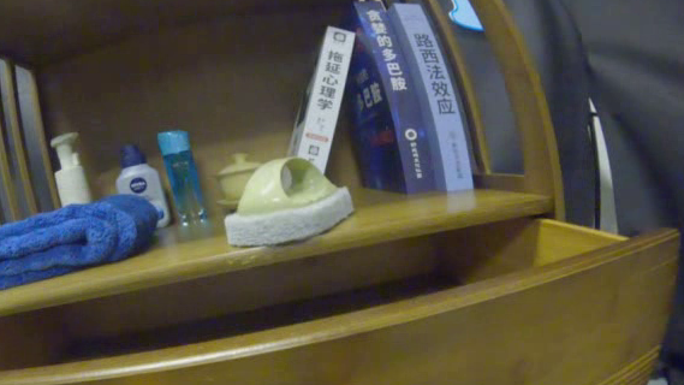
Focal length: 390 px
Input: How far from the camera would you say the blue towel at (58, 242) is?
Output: 0.255 m
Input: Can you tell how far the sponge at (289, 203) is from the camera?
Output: 0.253 m
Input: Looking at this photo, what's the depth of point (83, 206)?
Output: 0.276 m
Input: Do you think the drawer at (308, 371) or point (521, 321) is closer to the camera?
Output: the drawer at (308, 371)
